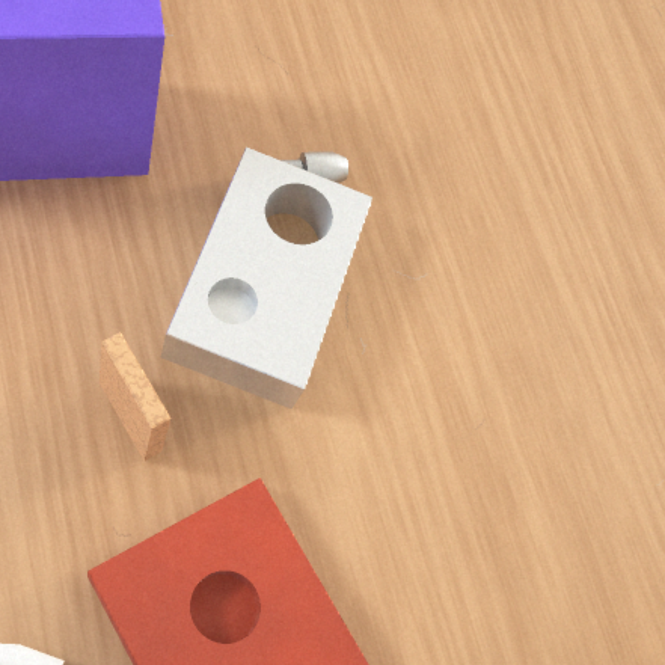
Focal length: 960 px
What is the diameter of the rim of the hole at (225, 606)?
~1.1 inches
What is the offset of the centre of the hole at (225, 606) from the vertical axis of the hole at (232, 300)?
~4.9 inches
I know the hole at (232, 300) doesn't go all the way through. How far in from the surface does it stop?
~0.4 inches
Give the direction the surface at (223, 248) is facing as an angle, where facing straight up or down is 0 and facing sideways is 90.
~0 deg
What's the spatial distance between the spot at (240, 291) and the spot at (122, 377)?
~3.2 inches
